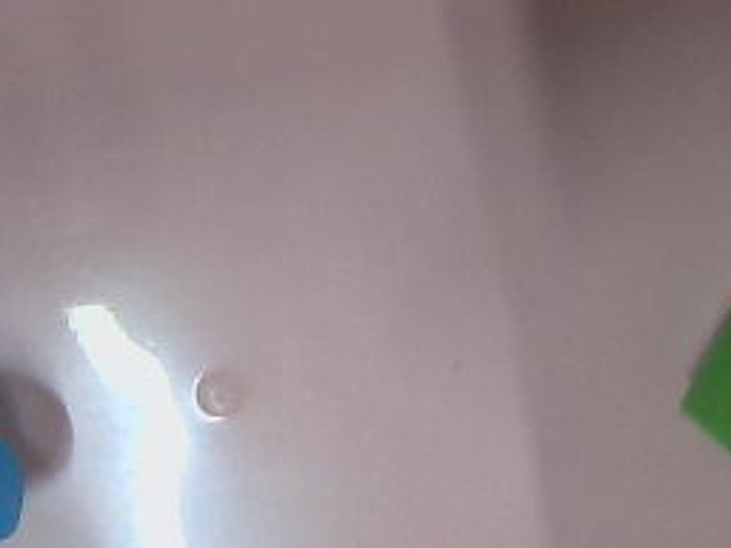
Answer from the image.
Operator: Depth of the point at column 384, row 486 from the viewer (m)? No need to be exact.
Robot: 0.28 m
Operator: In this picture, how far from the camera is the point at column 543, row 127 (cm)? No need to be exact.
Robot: 26 cm
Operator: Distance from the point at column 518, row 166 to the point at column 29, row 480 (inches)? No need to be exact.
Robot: 5 in
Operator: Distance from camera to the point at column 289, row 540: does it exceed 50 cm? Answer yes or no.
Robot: No
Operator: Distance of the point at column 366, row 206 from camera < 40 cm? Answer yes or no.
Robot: Yes
